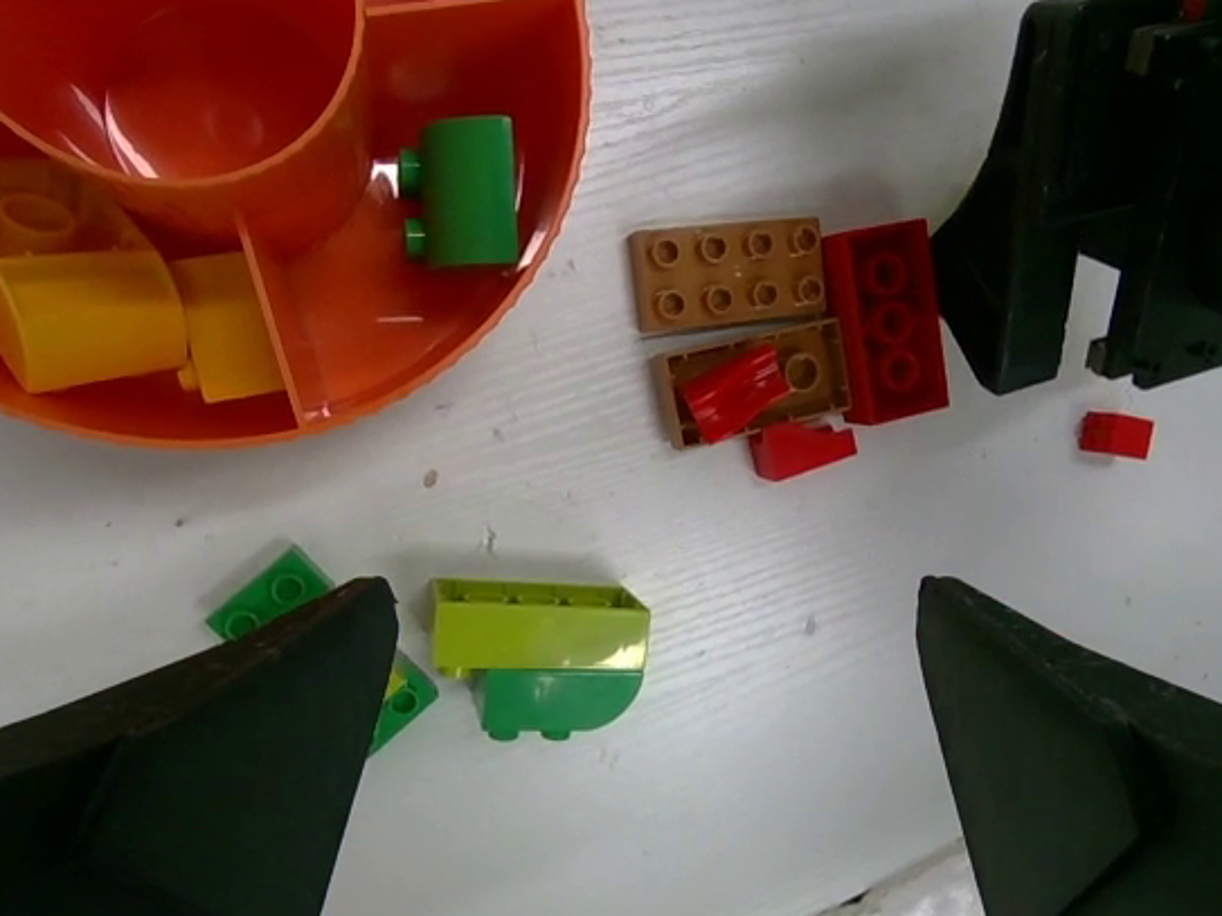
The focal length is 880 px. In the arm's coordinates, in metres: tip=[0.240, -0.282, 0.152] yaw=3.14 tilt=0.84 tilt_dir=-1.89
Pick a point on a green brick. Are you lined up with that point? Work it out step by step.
Green brick: at (464, 190)
Spot straight below the gripper: (523, 510)
Error right in the image ≈ -0.022 m
Error up in the image ≈ 0.081 m
Image right, in the arm's axes = (cos(yaw), sin(yaw)) = (cos(3.14), sin(3.14)) = (-1.000, 0.002)
Image up, in the arm's axes = (-sin(yaw), cos(yaw)) = (-0.002, -1.000)
Move = error right × image right + error up × image up = -0.022 × (-1.000, 0.002) + 0.081 × (-0.002, -1.000) = (0.022, -0.081) m
Goal = tip + move = (0.240, -0.282) + (0.022, -0.081) = (0.262, -0.363) m
Distance to move = √(0.022² + (-0.081)²) = 0.084 m
Lined up (within 0.02 m)? 0.084 ≥ 0.02, so no
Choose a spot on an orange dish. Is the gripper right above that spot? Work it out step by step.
Orange dish: at (478, 39)
Spot straight below the gripper: (523, 510)
Error right in the image ≈ -0.020 m
Error up in the image ≈ 0.108 m
Image right, in the arm's axes = (cos(yaw), sin(yaw)) = (cos(3.14), sin(3.14)) = (-1.000, 0.002)
Image up, in the arm's axes = (-sin(yaw), cos(yaw)) = (-0.002, -1.000)
Move = error right × image right + error up × image up = -0.020 × (-1.000, 0.002) + 0.108 × (-0.002, -1.000) = (0.020, -0.108) m
Goal = tip + move = (0.240, -0.282) + (0.020, -0.108) = (0.260, -0.390) m
Distance to move = √(0.020² + (-0.108)²) = 0.110 m
Lined up (within 0.02 m)? 0.110 ≥ 0.02, so no
